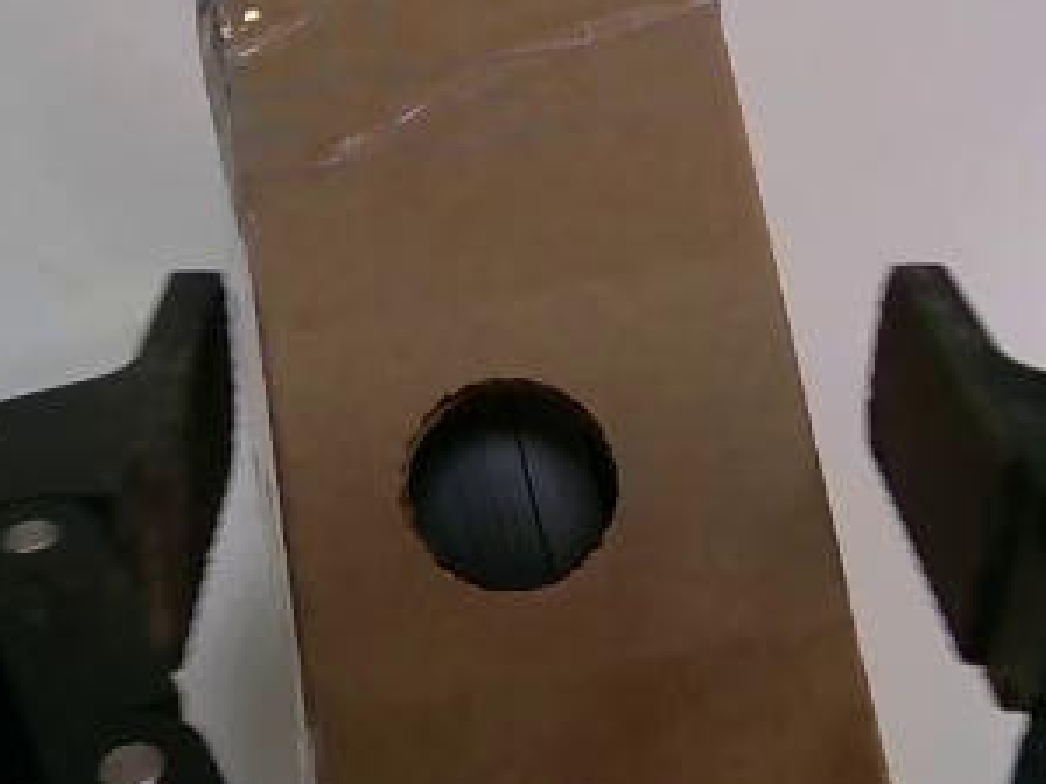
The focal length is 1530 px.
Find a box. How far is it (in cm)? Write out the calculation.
Position in the image: (585, 691)
Edge pixels: (264, 371), (781, 307)
Size in pixels = sqrt((781 - 264)^2 + (371 - 307)^2) = 521 px
Real size: about 4.8 cm
Depth = focal length * real size / size in pixels = 1530 * 4.8 / 521 = 14.1 cm
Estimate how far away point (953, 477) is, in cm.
13.5
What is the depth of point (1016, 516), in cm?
12.3
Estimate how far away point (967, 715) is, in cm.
35.5
